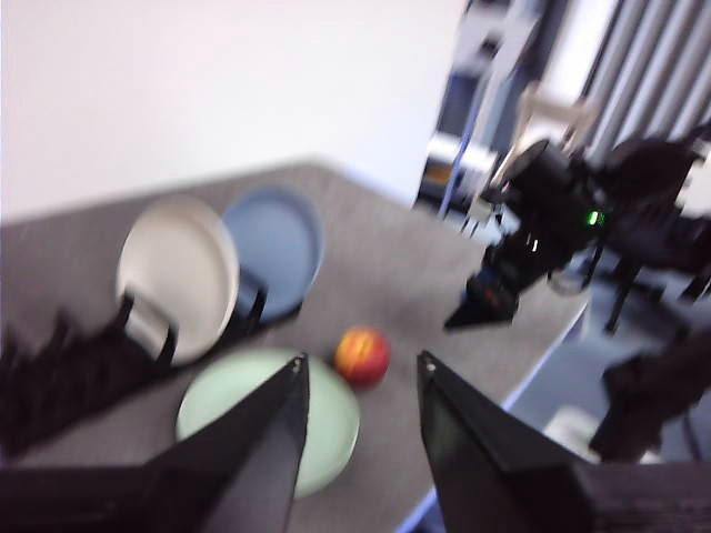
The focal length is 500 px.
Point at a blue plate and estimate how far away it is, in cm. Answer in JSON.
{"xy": [272, 222], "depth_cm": 74.9}
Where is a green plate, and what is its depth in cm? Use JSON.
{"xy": [230, 378], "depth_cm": 62.7}
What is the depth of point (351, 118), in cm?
140.7
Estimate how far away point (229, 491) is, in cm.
7.6
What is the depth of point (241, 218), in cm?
75.7
